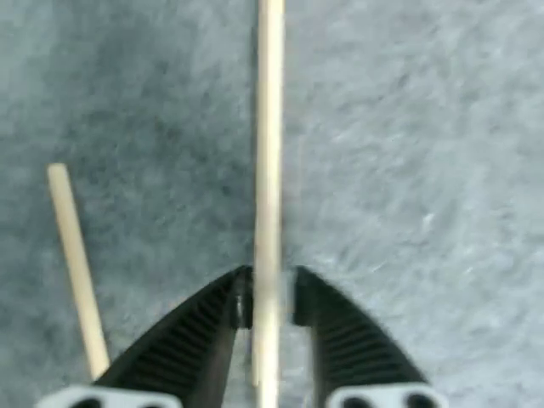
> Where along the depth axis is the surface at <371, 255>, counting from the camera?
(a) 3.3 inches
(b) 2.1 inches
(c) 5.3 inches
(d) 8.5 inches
c
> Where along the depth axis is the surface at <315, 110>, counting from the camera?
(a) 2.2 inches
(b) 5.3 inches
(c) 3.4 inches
b
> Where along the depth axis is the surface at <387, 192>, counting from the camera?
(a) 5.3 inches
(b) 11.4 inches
a
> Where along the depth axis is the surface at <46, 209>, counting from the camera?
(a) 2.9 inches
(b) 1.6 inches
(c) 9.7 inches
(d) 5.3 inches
d
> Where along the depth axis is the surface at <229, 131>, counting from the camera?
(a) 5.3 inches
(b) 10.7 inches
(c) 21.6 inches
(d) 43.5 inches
a
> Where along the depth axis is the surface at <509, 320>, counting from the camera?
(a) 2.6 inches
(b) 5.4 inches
b
